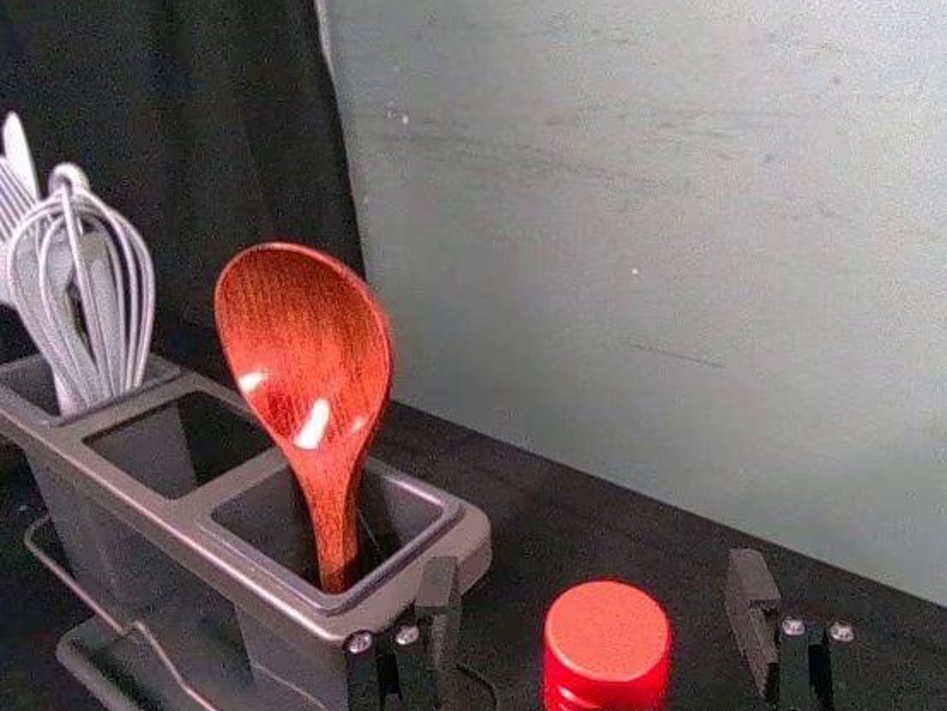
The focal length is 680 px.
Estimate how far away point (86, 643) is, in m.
0.33
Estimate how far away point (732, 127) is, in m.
0.63
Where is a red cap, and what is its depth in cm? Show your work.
Pixel: (608, 650)
Endpoints: (543, 648), (672, 648)
Size in pixels = 672 - 543 = 129 px
Real size: about 2.9 cm
Depth = focal length * real size / size in pixels = 680 * 2.9 / 129 = 15.3 cm
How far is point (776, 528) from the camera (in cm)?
76.6
